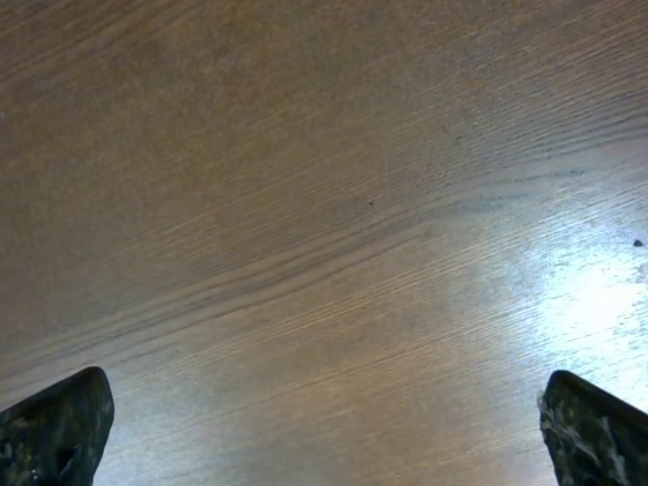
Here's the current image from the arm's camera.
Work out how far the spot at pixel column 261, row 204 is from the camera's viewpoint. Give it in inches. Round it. I'd estimate 10 in.
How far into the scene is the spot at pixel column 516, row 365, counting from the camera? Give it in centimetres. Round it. 30 cm or so.
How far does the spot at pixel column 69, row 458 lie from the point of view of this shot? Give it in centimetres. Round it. Estimated at 8 cm.
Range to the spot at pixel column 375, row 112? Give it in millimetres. Maybe 246 mm.
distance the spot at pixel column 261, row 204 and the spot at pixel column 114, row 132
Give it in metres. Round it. 0.09 m or so.
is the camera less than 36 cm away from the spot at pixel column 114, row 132 yes
